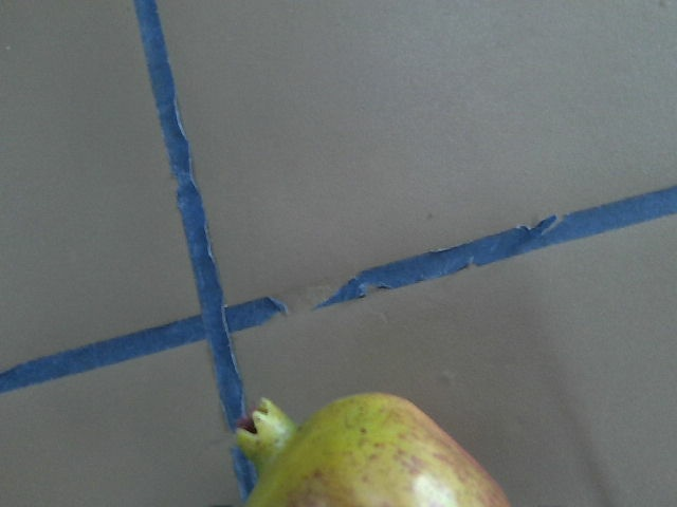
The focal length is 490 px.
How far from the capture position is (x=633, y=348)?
0.17 m

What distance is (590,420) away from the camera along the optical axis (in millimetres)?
172

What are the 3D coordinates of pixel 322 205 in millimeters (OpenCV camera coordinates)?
(-7, -18, 194)

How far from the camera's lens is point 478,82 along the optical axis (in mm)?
194

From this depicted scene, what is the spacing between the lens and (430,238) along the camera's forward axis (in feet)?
0.61

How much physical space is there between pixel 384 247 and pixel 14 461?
0.17 m

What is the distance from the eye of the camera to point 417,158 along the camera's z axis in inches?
7.58

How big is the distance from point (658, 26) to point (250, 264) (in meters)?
0.18

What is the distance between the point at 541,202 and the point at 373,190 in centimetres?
6.3

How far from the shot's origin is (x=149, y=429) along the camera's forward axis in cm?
18.8

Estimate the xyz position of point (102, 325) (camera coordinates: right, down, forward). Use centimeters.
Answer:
(-9.6, 3.0, 19.7)

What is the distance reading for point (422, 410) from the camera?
17.8 centimetres

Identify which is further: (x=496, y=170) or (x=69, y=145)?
(x=69, y=145)

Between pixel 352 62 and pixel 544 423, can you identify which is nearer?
pixel 544 423

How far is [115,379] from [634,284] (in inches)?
7.84

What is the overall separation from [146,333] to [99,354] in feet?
0.07

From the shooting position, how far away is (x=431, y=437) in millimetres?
131

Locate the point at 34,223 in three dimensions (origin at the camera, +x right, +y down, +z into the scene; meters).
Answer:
(-0.130, -0.012, 0.207)

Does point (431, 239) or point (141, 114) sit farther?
point (141, 114)

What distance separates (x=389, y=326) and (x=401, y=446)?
66 millimetres

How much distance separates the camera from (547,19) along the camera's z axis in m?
0.20
